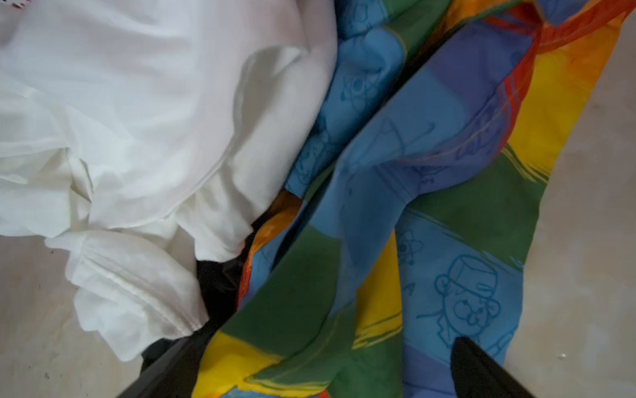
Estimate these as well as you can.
Point (40, 324) is at a depth of 37.5 centimeters.
The scene depth at point (122, 73) is 11.8 centimeters.
The camera's distance to point (28, 180) comes out to 16.5 centimeters.
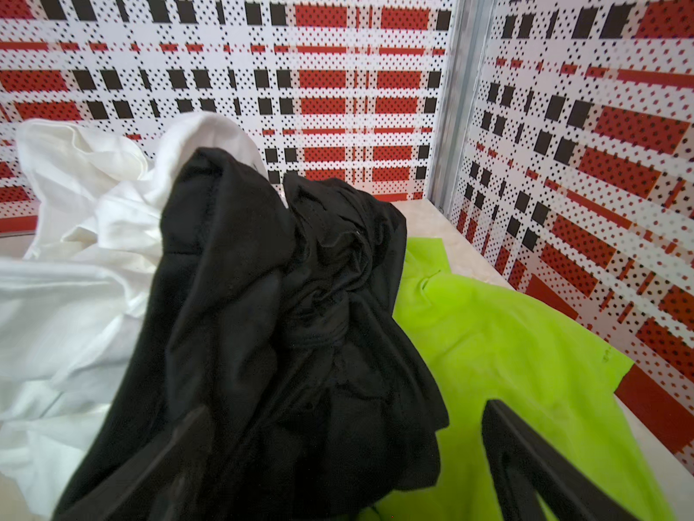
Point (255, 284) is at a depth of 12.4 centimeters.
The scene depth at point (309, 291) is 16.9 centimeters.
The camera's distance to point (616, 469) comes out to 16.1 centimeters.
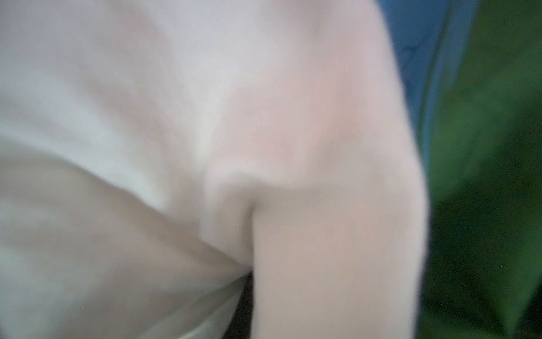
Point (285, 325) is at a depth of 5.9 centimeters.
The scene depth at point (275, 263) is 9.4 centimeters.
The camera's distance to point (251, 263) comes out to 10.8 centimeters.
